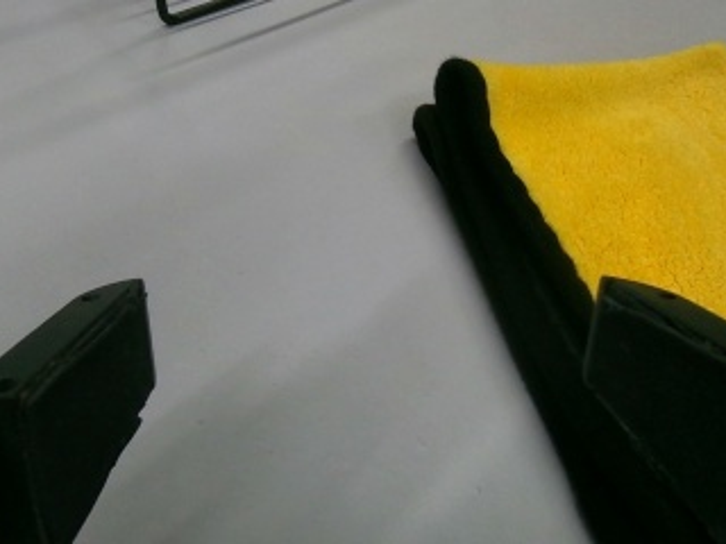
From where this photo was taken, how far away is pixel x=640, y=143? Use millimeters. approximately 197 mm
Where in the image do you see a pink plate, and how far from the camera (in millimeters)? not found
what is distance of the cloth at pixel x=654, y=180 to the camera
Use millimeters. approximately 188 mm
